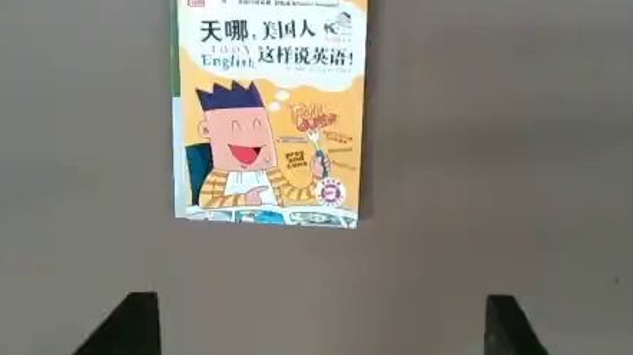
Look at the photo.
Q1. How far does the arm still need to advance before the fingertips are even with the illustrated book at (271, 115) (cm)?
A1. Approximately 38.3 centimetres.

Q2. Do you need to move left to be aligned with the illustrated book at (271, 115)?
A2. Yes

